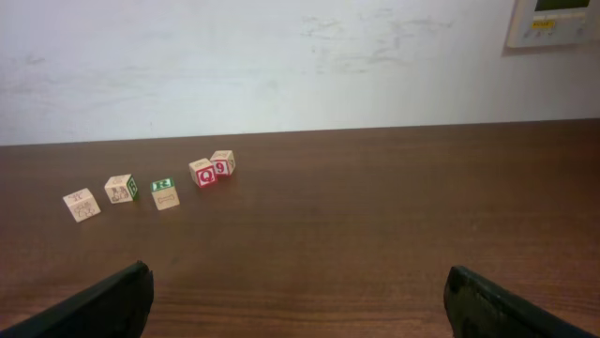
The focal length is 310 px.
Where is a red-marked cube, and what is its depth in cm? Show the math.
Location: (201, 167)
Opposite edges: (198, 160), (206, 184)
Size in pixels = sqrt((206 - 198)^2 + (184 - 160)^2) = 25 px
Real size: about 3.9 cm
Distance = focal length * real size / size in pixels = 310 * 3.9 / 25 = 48.4 cm
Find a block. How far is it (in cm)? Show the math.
Location: (80, 201)
Opposite edges: (76, 192), (88, 217)
Size in pixels = sqrt((88 - 76)^2 + (217 - 192)^2) = 28 px
Real size: about 3.7 cm
Distance = focal length * real size / size in pixels = 310 * 3.7 / 28 = 41.0 cm
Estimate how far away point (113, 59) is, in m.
0.574
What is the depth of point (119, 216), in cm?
41.7
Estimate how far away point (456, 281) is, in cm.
8.9
